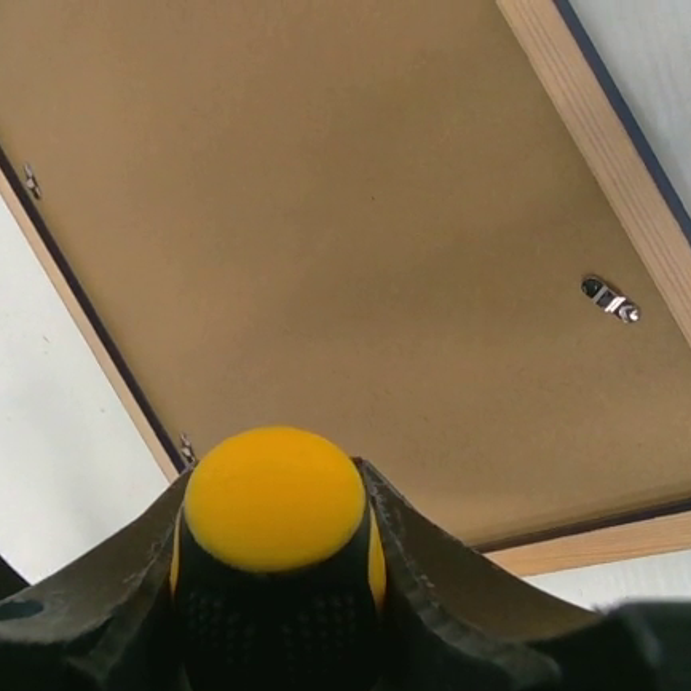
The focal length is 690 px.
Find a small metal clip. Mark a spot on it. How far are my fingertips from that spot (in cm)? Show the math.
Where the fingertips would meet: at (273, 461), depth ≈ 14.9 cm
Small metal clip: at (604, 296), depth ≈ 25.2 cm
Ahead = object depth - fingertip depth = 25.2 - 14.9 = 10.3 cm
Right of the fingertips ≈ 12.2 cm
Down from the fingertips ≈ -4.9 cm
Total distance = √(ahead² + right² + down²) = √(10.3² + 12.2² + (-4.9)²) = 16.7 cm
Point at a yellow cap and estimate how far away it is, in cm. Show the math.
Position in the image: (275, 498)
Edges: (185, 499), (364, 499)
Size in the image = 364 - 185 = 179 px
True size ≈ 2.6 cm
Depth = focal length · true size / size in the image = 690 · 2.6 / 179 = 10.0 cm
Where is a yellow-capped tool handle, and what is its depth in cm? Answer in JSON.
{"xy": [280, 562], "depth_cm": 9.1}
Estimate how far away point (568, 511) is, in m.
0.295
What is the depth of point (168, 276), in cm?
40.1
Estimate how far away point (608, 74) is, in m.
0.232
